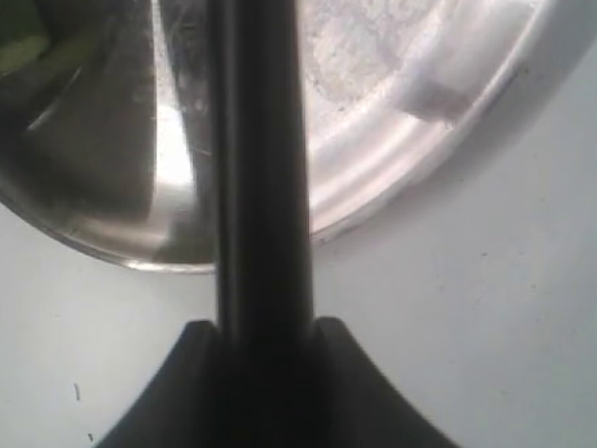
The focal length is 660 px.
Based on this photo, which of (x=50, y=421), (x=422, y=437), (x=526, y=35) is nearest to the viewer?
(x=422, y=437)

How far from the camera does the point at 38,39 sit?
22.5 cm

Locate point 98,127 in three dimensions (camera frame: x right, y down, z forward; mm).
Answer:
(-71, -34, 229)

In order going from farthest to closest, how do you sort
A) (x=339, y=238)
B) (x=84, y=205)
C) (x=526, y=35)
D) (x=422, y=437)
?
(x=84, y=205) → (x=339, y=238) → (x=526, y=35) → (x=422, y=437)

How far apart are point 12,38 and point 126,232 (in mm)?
77

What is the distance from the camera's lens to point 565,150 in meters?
0.171

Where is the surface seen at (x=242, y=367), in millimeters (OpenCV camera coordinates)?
(-8, 21, 99)

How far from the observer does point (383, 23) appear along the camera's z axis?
0.596ft

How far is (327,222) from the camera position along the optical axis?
19.8 centimetres

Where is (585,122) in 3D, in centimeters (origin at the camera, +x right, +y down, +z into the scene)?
(7.0, -2.5, 16.7)

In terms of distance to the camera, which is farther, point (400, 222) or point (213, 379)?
point (400, 222)

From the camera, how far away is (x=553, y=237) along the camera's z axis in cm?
17.6

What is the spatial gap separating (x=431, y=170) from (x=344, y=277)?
43mm

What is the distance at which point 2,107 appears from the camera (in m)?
0.243

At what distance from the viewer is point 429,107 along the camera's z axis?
0.593 feet

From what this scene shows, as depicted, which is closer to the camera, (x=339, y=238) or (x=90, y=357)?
(x=339, y=238)

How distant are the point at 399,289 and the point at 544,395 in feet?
0.153

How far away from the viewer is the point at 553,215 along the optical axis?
0.575ft

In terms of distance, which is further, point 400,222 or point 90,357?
point 90,357

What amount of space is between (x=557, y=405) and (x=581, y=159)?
6.7cm

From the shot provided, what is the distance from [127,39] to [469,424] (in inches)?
6.34

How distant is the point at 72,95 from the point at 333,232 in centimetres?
10.8

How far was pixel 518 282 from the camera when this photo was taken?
183 millimetres
